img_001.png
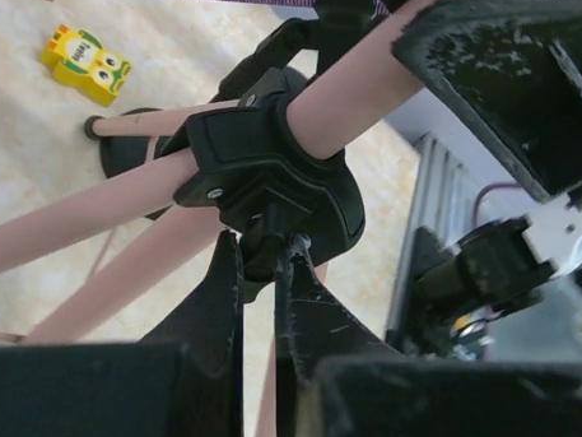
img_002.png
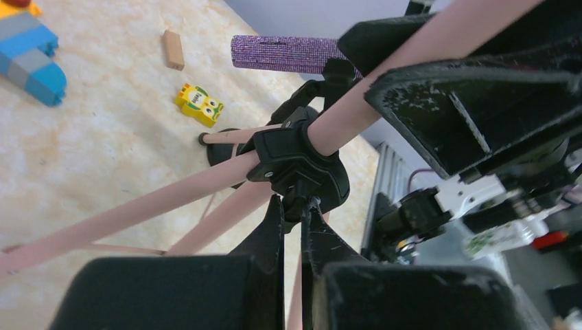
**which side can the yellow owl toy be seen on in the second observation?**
Left

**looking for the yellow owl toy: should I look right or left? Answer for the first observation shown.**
Left

